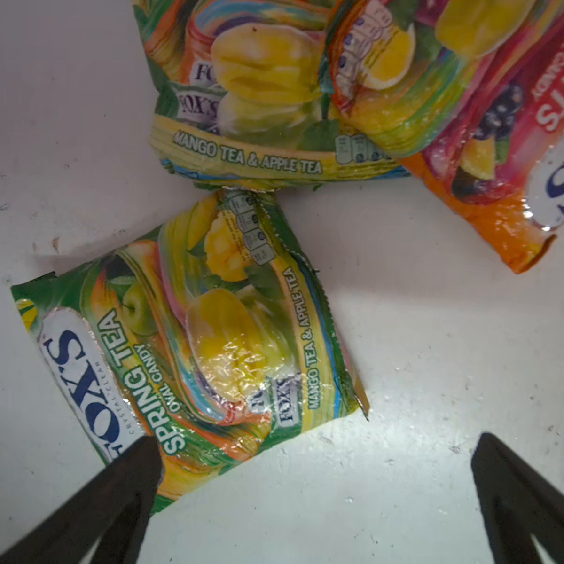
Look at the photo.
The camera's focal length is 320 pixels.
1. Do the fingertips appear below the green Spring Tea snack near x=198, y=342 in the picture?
Yes.
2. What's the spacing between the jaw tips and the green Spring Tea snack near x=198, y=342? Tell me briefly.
It measures 7.7 cm.
